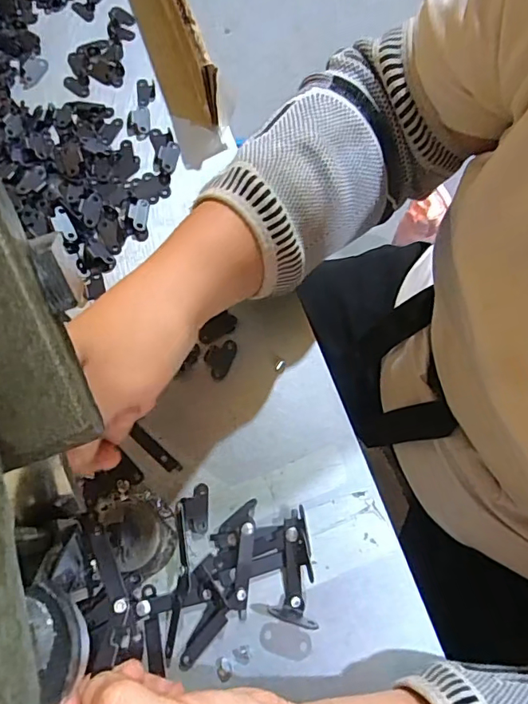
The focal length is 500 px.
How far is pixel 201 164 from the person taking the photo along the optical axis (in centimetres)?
40.2

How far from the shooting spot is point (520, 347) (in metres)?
0.28

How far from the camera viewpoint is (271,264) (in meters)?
0.28

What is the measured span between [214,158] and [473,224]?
21.7 cm

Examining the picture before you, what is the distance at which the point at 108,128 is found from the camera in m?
0.42

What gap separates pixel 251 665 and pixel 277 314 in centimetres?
21.5

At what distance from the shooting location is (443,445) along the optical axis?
427 millimetres

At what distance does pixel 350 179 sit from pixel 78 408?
0.698 ft

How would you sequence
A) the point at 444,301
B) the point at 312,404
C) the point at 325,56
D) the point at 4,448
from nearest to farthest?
the point at 4,448 < the point at 312,404 < the point at 444,301 < the point at 325,56

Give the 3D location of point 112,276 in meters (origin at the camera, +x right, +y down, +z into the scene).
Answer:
(-0.113, -0.056, 0.371)

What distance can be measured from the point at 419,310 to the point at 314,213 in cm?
20.4

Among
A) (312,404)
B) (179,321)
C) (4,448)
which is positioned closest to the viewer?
(4,448)

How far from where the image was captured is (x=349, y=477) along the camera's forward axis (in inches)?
12.47

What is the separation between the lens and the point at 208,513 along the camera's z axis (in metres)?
0.31

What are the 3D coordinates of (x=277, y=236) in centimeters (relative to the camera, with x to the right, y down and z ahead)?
(0.7, -6.3, 27.4)

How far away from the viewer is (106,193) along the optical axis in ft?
1.28

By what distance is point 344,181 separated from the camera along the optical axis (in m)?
0.30

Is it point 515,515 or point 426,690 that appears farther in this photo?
point 515,515

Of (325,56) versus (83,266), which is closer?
(83,266)

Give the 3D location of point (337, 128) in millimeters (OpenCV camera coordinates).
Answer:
(43, -131, 293)

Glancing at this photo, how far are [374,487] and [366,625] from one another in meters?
0.08

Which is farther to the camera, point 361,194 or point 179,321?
point 361,194

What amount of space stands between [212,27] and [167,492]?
1.61m
